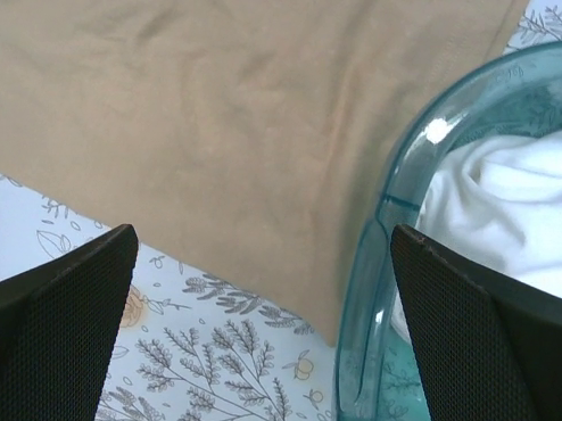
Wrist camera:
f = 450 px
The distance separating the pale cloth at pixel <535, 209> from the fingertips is 4.5 inches.
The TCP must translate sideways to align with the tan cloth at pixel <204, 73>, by 1.4 inches to the left.
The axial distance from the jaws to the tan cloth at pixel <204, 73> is 5.5 inches.
